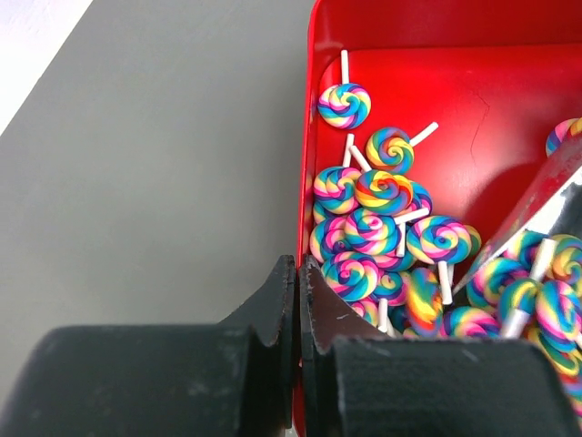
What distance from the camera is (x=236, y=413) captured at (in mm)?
32

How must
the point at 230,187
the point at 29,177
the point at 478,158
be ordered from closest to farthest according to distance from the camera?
the point at 478,158
the point at 230,187
the point at 29,177

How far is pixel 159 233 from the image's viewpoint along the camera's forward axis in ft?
0.653

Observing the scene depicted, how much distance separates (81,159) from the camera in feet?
0.693

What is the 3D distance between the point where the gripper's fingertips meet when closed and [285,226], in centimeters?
4.3

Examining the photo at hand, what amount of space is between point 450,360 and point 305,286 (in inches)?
3.06

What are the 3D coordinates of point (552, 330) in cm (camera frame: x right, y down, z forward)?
(9.2, 4.0, 12.6)

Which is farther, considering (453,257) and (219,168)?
(219,168)

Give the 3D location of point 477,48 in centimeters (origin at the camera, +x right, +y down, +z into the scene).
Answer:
(9.1, -8.5, 17.6)

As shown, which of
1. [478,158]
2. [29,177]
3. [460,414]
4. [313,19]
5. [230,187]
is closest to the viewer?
[460,414]

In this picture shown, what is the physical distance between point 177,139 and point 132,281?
0.084 meters

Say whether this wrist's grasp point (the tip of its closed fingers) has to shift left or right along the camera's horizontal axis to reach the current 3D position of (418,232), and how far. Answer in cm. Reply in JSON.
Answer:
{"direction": "right", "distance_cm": 5.5}

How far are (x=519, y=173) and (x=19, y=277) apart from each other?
282mm

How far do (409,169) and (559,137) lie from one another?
0.069 m

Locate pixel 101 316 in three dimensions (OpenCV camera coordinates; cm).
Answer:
(-11.0, 5.5, 20.0)

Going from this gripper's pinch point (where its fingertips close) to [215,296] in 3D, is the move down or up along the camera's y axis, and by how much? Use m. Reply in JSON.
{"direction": "down", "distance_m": 0.022}

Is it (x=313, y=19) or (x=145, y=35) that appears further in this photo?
(x=145, y=35)

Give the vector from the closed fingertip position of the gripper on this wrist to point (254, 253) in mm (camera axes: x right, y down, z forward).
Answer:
(-23, -1, 40)

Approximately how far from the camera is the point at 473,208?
171mm

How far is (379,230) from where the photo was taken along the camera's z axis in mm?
158

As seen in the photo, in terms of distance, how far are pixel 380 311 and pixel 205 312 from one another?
0.094m

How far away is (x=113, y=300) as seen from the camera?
7.87 inches

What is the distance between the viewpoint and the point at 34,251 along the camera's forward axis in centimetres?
21.1

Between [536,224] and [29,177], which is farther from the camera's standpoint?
[29,177]

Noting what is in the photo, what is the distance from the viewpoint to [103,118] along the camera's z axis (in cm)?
21.1

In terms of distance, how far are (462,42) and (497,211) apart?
0.279ft

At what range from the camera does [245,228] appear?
0.629ft
